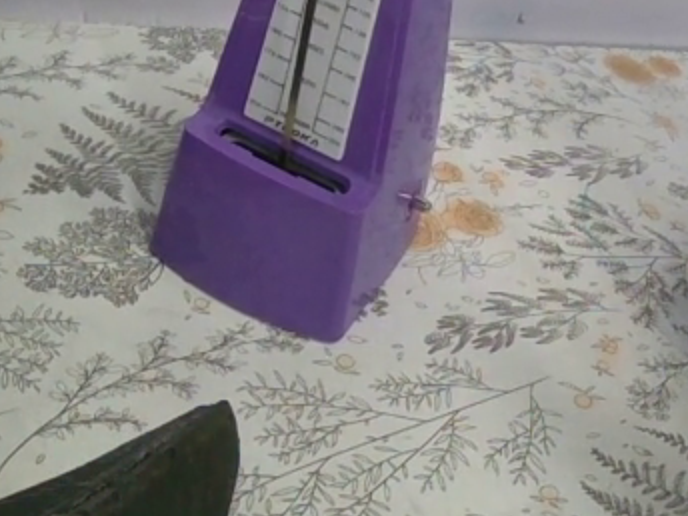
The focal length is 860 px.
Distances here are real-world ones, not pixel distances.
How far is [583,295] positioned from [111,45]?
28.8 centimetres

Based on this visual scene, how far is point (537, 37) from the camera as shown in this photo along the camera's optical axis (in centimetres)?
66.3

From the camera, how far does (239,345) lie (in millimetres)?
359

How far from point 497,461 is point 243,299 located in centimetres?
12.4

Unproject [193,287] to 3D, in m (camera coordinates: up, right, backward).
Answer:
(-0.013, -0.062, -0.378)

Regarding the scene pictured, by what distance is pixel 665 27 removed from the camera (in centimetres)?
69.7

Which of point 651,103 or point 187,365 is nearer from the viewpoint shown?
point 187,365

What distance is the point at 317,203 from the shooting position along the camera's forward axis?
0.336 metres

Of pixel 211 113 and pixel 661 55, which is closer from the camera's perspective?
pixel 211 113

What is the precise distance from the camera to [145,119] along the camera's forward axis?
0.458m

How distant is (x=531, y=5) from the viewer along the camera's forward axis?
63.6 centimetres

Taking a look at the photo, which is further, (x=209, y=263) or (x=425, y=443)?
(x=209, y=263)

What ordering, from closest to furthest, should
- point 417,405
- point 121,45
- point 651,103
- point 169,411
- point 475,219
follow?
point 169,411 → point 417,405 → point 475,219 → point 121,45 → point 651,103

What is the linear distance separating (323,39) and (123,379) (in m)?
0.145

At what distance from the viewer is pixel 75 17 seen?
533 millimetres

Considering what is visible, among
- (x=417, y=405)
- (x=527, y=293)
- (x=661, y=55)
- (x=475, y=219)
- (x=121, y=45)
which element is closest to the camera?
(x=417, y=405)

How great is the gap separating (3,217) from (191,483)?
28.7 cm

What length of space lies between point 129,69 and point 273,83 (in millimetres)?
175

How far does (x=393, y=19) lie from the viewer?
1.014ft

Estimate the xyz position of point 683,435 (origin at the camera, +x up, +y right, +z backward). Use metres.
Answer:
(-0.080, 0.153, -0.367)

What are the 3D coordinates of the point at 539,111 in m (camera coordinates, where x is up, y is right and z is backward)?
(0.095, 0.127, -0.551)

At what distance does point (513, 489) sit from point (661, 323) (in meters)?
0.145

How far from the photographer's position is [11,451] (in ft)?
1.004
